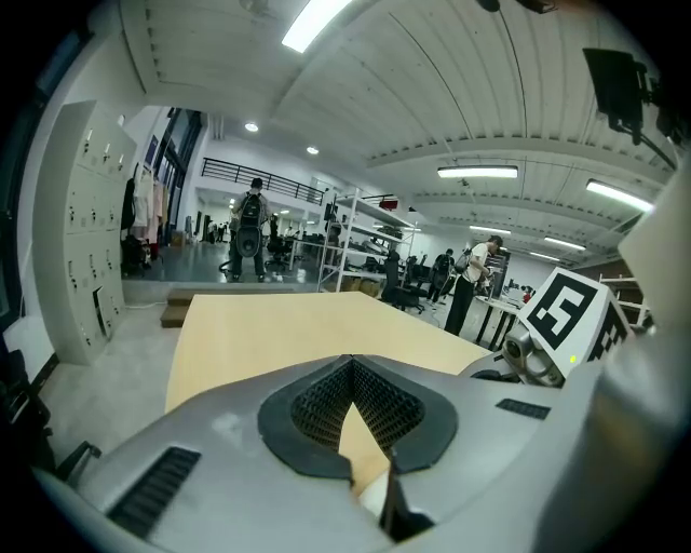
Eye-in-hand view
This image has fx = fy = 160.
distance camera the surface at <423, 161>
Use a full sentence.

Along the camera's viewing axis, the surface at <423, 161> is 230 cm out.

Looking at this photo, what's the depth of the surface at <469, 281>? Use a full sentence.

From the viewpoint of this photo, the surface at <469, 281> is 194 cm away.

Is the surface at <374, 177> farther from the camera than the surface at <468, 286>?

yep

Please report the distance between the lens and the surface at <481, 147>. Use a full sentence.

Measured from the camera, the surface at <481, 147> is 139 cm away.

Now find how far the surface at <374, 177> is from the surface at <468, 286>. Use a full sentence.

As the crow flies, the surface at <468, 286> to the surface at <374, 177> is 287 cm.

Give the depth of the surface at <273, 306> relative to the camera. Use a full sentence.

The distance from the camera to the surface at <273, 306> comes out to 67 cm.

